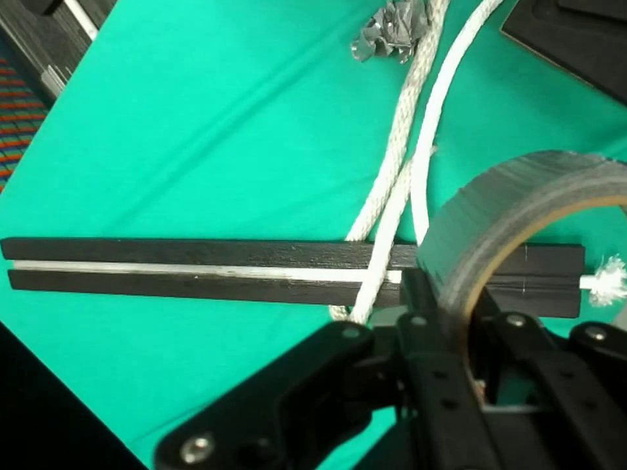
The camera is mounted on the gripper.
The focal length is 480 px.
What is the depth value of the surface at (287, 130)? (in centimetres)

Close to 50.4 centimetres.

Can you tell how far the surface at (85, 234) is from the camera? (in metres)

Estimated at 0.606 metres.

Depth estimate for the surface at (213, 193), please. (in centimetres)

54.5 centimetres from the camera.

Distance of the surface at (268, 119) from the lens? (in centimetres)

Somewhere near 50.7 centimetres.

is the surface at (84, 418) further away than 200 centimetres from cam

nope

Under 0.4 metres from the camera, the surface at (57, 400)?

nope

